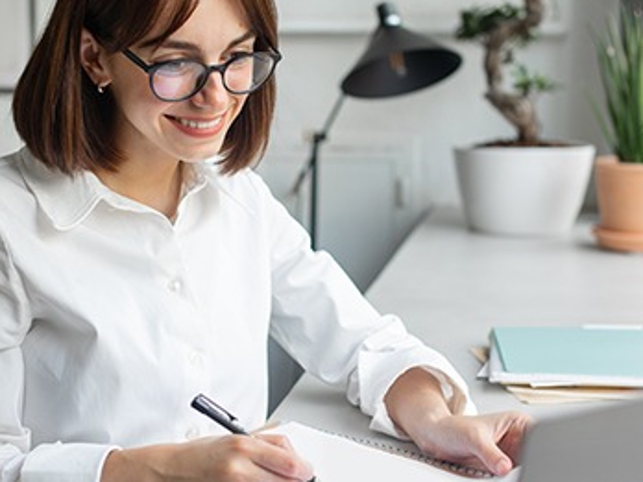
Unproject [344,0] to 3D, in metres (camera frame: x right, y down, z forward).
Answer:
(0.06, -0.64, 3.45)

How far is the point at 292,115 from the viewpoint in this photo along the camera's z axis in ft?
11.6

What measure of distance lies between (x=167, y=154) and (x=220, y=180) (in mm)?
112

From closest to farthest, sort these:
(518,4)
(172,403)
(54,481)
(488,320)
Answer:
(54,481)
(172,403)
(488,320)
(518,4)

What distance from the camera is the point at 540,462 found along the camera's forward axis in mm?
646

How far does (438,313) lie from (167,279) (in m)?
0.77

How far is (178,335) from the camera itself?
55.9 inches

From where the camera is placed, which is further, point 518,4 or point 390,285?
point 518,4

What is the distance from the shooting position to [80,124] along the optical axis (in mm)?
1416

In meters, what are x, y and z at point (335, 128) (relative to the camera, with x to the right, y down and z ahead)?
(0.04, -0.31, 3.51)

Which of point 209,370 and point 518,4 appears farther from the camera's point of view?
point 518,4

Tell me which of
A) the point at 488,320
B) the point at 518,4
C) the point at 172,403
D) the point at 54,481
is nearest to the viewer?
the point at 54,481

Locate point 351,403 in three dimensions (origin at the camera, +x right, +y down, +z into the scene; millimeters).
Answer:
(37, 197, 1546)

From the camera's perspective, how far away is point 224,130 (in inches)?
55.5

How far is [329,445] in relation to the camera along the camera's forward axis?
1309mm

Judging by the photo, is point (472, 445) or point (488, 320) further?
point (488, 320)

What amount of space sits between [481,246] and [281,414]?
4.45 feet

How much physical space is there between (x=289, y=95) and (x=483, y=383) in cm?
200

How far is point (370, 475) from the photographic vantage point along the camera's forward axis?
123 centimetres

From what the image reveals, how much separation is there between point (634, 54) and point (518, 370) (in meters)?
1.30

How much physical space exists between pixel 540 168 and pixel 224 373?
5.09 ft

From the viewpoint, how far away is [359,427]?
1455mm

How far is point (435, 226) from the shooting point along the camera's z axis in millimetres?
3130
